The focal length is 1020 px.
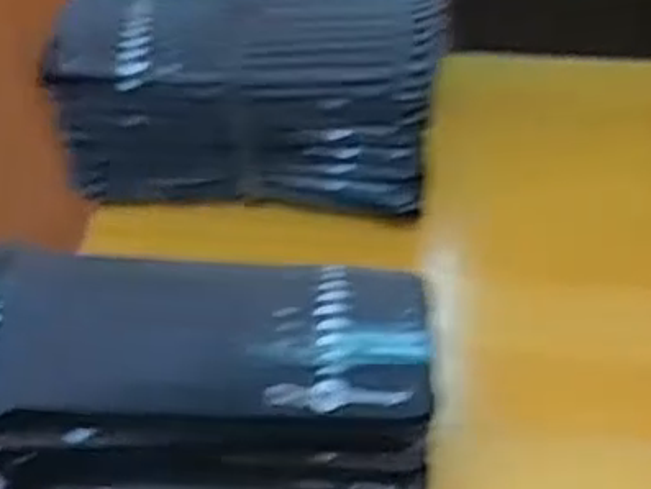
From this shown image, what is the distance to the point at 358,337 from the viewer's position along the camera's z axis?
43.4cm

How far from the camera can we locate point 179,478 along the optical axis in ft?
1.527

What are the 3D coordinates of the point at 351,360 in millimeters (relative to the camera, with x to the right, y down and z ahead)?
(11, 49, 432)

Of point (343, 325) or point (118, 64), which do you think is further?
point (118, 64)

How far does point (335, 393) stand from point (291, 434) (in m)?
0.029

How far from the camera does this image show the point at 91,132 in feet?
1.827

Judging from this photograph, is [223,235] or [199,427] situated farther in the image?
[223,235]

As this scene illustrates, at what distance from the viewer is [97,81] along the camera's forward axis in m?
0.531

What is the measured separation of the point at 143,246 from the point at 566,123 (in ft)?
0.909

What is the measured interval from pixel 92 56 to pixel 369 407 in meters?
0.237

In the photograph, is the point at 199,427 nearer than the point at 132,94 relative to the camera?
Yes

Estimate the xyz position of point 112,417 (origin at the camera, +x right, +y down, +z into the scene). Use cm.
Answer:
(-9.2, 7.5, 43.4)

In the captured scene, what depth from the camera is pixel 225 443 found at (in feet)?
1.446

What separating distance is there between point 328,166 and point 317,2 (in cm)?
8.8

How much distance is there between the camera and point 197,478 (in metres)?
0.463

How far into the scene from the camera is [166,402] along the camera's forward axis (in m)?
0.434

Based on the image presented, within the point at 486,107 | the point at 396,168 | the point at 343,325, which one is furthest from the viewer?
the point at 486,107

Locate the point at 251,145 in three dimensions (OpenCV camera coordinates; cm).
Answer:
(-4.1, -5.4, 56.1)

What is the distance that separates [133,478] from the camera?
1.532 ft

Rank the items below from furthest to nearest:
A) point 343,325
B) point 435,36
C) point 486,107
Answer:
point 486,107, point 435,36, point 343,325

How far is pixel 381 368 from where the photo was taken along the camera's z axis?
43.4 centimetres

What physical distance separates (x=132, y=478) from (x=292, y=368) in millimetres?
100

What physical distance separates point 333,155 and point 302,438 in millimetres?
180
